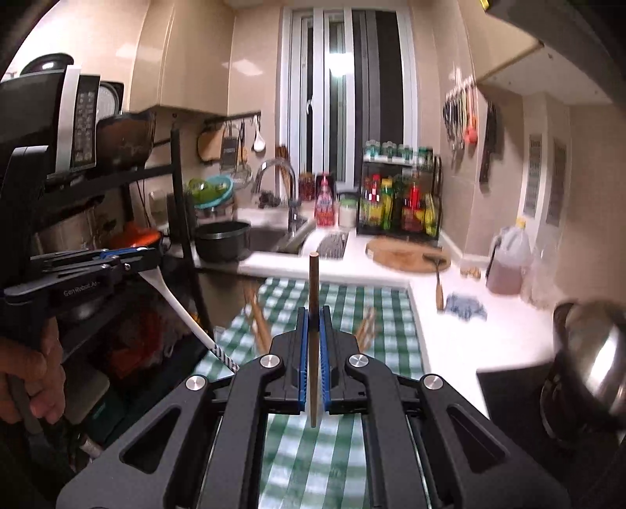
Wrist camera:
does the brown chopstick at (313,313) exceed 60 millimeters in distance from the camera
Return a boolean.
true

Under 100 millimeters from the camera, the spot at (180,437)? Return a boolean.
true

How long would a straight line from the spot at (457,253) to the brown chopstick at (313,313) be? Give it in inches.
34.4

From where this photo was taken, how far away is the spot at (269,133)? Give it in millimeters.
1197

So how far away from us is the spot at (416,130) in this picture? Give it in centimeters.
107.9

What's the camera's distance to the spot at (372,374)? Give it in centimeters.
7.1

